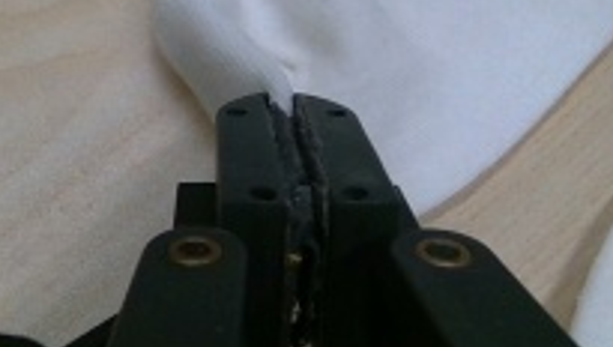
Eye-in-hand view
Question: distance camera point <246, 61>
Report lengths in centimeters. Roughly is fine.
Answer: 10 cm

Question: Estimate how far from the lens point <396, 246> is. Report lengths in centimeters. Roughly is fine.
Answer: 7 cm

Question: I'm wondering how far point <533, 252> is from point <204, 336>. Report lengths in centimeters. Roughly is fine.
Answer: 8 cm

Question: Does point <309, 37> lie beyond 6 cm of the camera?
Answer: Yes

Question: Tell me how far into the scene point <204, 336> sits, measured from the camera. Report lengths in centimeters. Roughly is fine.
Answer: 6 cm

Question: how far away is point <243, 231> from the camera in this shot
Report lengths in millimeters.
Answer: 75 mm

